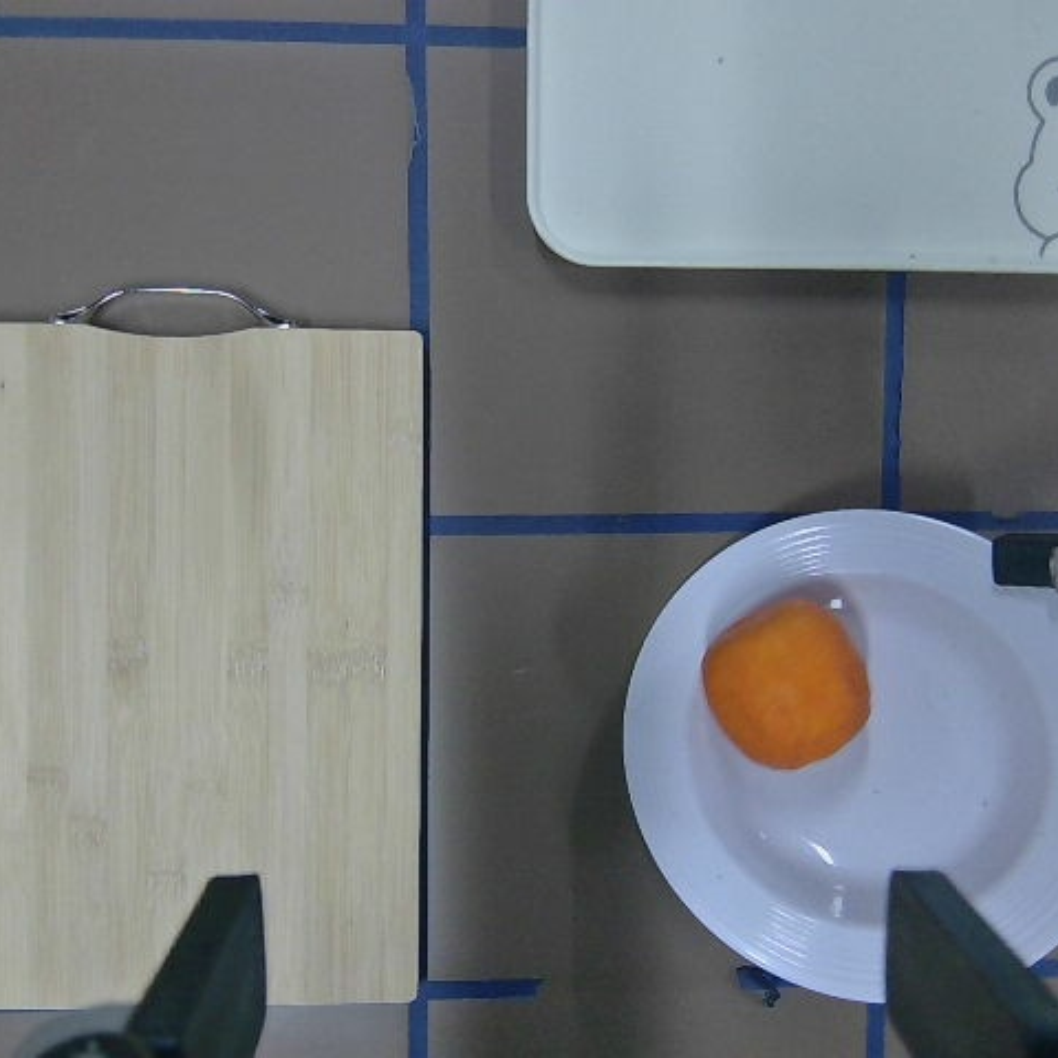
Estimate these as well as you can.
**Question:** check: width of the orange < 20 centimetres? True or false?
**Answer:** True

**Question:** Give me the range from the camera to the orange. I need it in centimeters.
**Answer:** It's about 48.2 centimetres away.

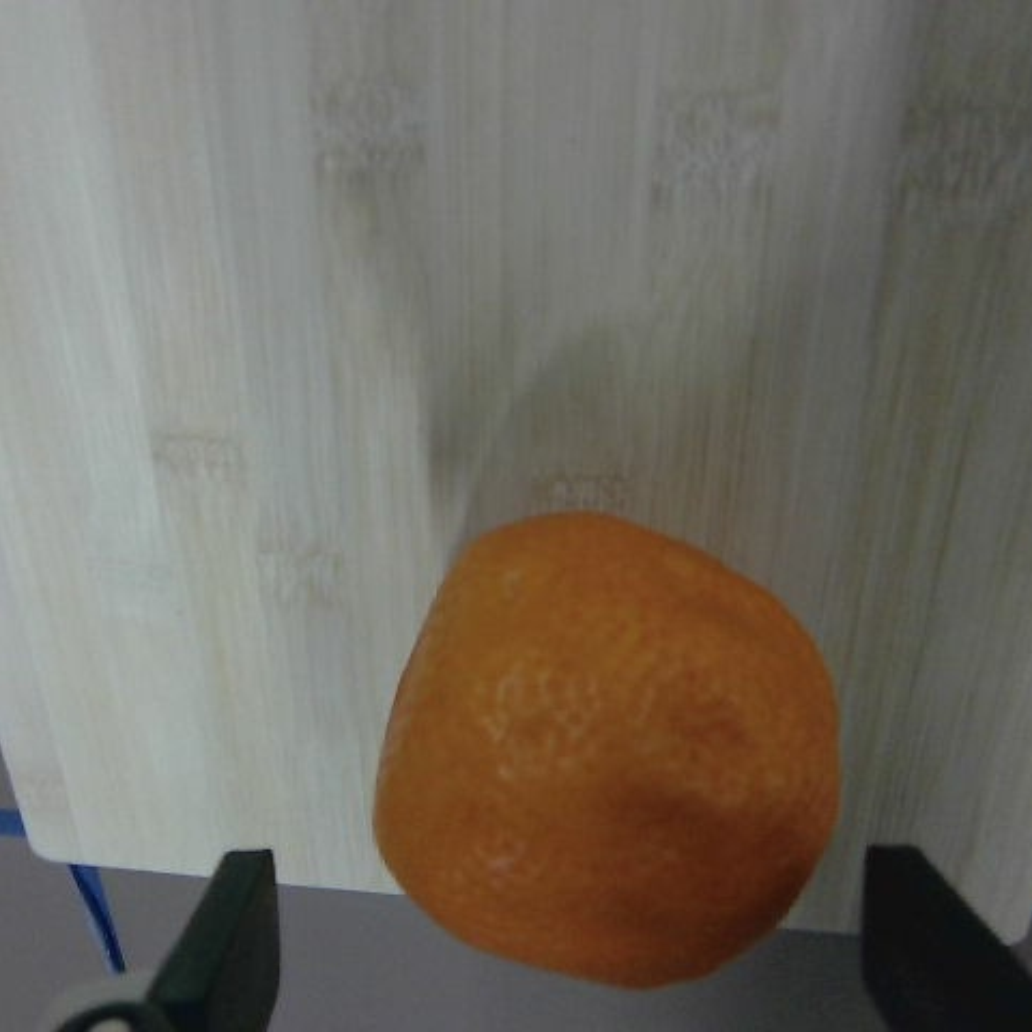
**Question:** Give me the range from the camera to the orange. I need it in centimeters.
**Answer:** It's about 13.6 centimetres away.

